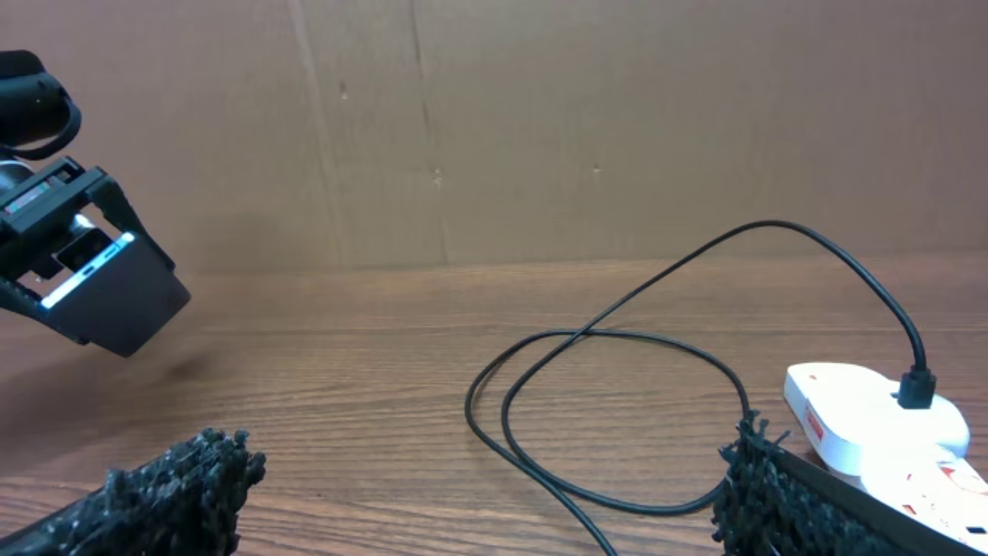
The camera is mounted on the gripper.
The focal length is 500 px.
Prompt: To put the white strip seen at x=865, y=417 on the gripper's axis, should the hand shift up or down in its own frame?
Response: For pointing at the white strip seen at x=865, y=417, the required vertical shift in the end effector's frame is down.

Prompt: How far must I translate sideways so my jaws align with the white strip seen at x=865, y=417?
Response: The side-to-side move that centers the gripper on the white strip seen at x=865, y=417 is 0.208 m to the right.

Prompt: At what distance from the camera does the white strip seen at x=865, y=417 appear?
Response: From the viewpoint of this photo, the white strip seen at x=865, y=417 is 0.276 m away.

